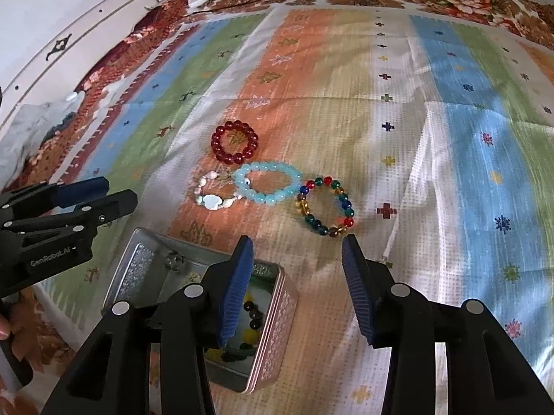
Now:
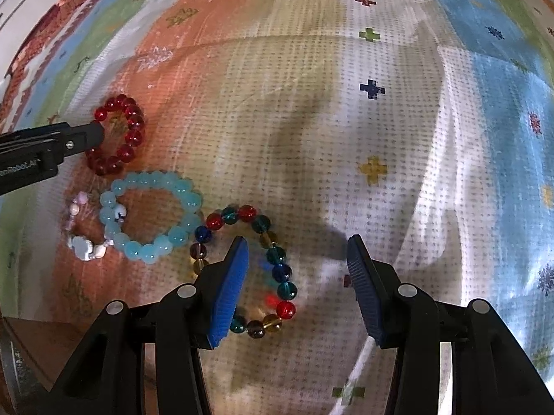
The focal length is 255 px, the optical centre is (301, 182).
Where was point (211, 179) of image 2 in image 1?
[306, 166]
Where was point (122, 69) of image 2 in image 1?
[231, 105]
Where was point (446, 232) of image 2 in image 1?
[427, 190]
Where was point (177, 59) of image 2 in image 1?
[274, 105]
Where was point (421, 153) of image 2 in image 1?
[412, 153]
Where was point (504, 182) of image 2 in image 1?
[461, 168]
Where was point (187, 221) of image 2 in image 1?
[295, 184]
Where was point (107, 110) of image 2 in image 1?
[226, 128]
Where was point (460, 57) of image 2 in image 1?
[438, 106]
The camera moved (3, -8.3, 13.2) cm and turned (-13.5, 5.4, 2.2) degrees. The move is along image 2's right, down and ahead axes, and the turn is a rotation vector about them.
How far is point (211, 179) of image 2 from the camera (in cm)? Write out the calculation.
Match in image 1: (306, 166)
Lens distortion: small
Corrected for the turn = (306, 166) rotated by (13.5, -5.4, -2.2) degrees = (280, 104)
Shift in y = 104 - 179 = -75 px
Pixels from centre = 104 - 182 = -78 px
Depth = (focal length * move down - pixels from centre * move ahead) / shift = (255 * (-8.3) - (-78) * 13.2) / (-75) = (-2116.5 - (-1029.6)) / (-75) = -1086.9 / (-75) = 14.5 cm
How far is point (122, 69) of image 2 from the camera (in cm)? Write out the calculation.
Match in image 1: (231, 105)
Lens distortion: too large to triangulate
Depth ~ 19.0 cm
